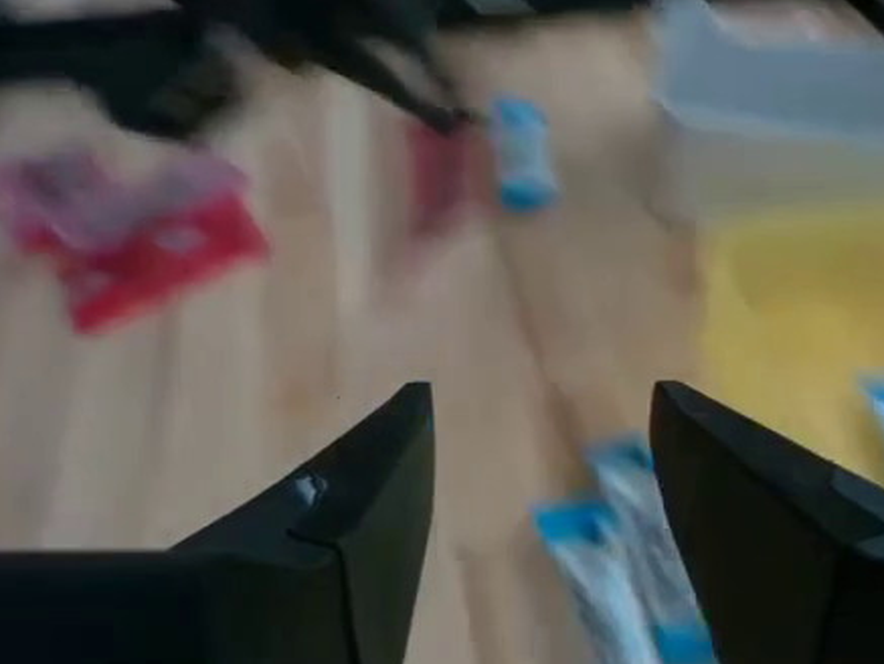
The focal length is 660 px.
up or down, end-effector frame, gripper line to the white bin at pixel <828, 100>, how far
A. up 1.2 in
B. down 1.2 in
A. up 1.2 in

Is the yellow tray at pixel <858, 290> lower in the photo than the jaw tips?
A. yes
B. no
B. no

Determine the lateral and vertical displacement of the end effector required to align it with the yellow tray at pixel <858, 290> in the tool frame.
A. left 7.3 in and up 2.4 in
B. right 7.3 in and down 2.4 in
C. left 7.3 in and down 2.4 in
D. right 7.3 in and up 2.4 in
B. right 7.3 in and down 2.4 in

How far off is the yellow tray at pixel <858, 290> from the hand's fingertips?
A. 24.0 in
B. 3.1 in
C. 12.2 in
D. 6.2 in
C. 12.2 in

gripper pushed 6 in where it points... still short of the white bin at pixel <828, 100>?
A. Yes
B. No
A. Yes

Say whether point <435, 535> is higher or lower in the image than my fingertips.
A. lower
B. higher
A. lower

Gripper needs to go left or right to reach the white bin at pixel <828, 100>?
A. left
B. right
B. right

